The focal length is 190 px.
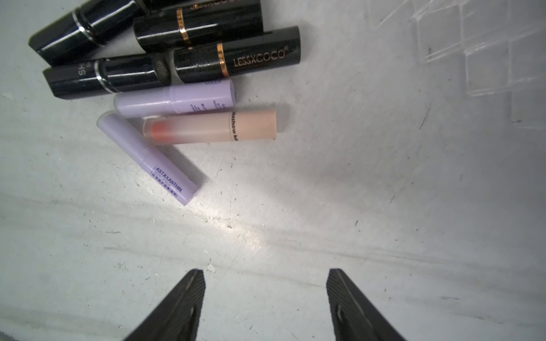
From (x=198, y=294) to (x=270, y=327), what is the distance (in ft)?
0.432

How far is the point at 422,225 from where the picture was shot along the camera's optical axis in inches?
6.00

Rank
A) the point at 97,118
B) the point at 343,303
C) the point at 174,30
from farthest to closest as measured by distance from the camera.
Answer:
the point at 97,118, the point at 174,30, the point at 343,303

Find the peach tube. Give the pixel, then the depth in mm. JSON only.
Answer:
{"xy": [211, 126], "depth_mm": 132}

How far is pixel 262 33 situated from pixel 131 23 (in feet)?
0.284

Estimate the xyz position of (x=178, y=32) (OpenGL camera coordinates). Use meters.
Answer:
(-0.053, 0.080, -0.118)

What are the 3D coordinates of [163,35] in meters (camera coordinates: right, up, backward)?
(-0.063, 0.079, -0.119)

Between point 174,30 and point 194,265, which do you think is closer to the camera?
point 174,30

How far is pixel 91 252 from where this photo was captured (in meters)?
0.173

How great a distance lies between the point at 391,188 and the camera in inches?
5.81

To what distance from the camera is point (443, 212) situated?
15.0 centimetres

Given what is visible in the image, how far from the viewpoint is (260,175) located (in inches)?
5.94

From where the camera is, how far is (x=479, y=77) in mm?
129

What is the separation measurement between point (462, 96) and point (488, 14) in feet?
0.153

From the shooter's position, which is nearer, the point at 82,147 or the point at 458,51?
the point at 458,51

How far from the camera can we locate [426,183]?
14.6 centimetres

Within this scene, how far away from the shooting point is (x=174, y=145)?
150 mm

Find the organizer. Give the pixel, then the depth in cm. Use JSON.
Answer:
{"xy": [472, 49], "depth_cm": 12.6}

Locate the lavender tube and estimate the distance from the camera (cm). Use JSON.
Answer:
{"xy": [150, 159], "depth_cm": 13.8}

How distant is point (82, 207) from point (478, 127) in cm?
31.7
